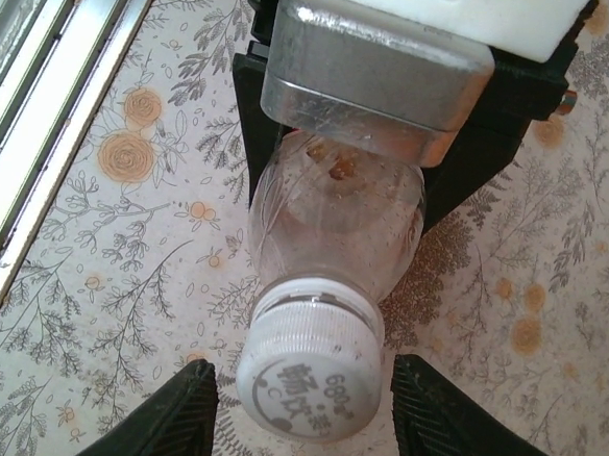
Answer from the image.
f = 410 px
The vector from the white cap seen at x=311, y=374 to point x=79, y=153 has a length of 11.1 inches.
When point x=470, y=350 and the white cap seen at x=311, y=374 are compared by distance to the camera, the closer is the white cap seen at x=311, y=374.
The segment joining point x=451, y=4 and point x=196, y=307 has a length of 11.1 inches.
The depth at point x=176, y=302 is 12.1 inches.
Measured from the camera, point x=557, y=333 is 16.5 inches away.
In this image, the depth of point x=451, y=4 is roughly 2.9 inches.
The estimated depth of point x=144, y=160 from the camera is 12.1 inches.
